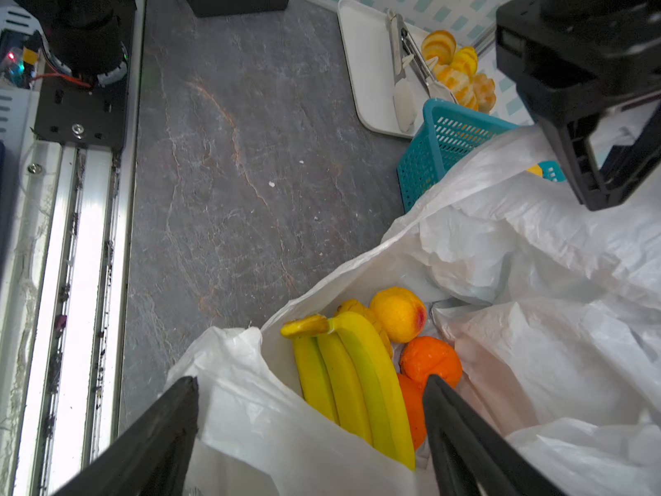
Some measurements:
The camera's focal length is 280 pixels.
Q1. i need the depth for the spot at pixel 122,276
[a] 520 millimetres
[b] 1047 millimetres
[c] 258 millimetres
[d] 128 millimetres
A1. [c]

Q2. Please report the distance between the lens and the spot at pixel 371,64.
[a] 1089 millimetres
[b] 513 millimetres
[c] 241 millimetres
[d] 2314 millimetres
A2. [b]

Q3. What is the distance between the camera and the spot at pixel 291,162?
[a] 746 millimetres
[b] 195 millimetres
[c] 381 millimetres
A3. [c]

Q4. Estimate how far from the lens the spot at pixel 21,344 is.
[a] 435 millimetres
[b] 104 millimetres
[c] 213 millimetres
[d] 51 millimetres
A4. [c]

